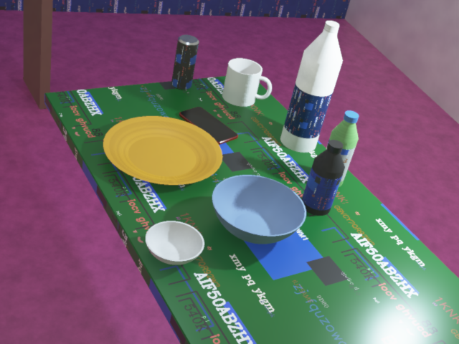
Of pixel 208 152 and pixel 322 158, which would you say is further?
pixel 208 152

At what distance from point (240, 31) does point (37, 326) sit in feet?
8.897

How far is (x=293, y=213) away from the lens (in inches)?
52.50

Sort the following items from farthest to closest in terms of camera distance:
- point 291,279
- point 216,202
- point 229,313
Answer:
point 216,202, point 291,279, point 229,313

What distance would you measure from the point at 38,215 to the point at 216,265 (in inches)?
61.09

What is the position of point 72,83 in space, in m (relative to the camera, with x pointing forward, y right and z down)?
(3.450, -0.810, -0.458)

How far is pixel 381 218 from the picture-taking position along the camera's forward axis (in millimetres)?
1432

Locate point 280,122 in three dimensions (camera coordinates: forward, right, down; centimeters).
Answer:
(168.5, 13.0, -12.6)

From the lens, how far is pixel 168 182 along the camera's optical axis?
1.366 meters

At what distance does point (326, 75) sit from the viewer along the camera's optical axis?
147.0 cm

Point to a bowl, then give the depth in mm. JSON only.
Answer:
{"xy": [258, 208], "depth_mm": 1368}

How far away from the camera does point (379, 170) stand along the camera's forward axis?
331.5 centimetres

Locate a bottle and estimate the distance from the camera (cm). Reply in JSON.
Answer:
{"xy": [324, 180], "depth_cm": 134.7}

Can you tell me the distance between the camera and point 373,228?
4.592 feet

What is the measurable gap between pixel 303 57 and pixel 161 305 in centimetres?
65.5

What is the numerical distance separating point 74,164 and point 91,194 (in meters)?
0.216

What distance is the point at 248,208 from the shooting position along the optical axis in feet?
4.476

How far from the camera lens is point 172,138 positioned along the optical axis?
1.526 m

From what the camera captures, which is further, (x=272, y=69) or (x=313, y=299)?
(x=272, y=69)
